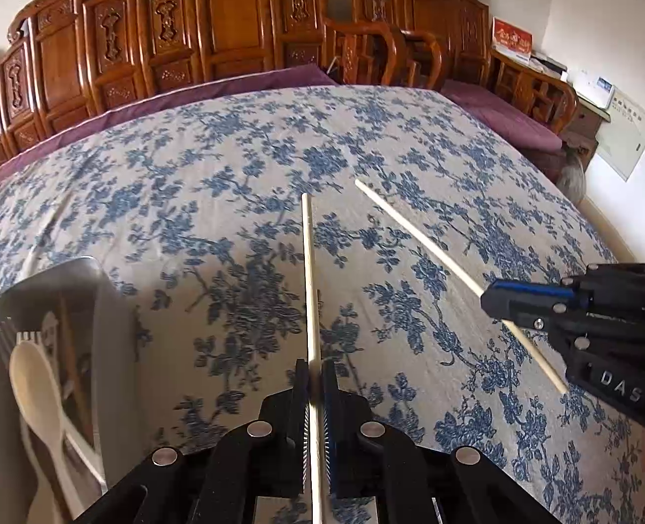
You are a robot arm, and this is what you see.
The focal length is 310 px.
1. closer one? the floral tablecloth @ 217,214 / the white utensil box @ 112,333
the white utensil box
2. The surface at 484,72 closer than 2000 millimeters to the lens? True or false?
true
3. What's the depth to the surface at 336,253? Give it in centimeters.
approximately 24 centimeters
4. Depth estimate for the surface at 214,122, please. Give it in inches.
approximately 16 inches
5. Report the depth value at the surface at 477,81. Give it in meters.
approximately 1.16 meters
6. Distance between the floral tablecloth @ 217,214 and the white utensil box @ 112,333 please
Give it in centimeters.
approximately 15 centimeters
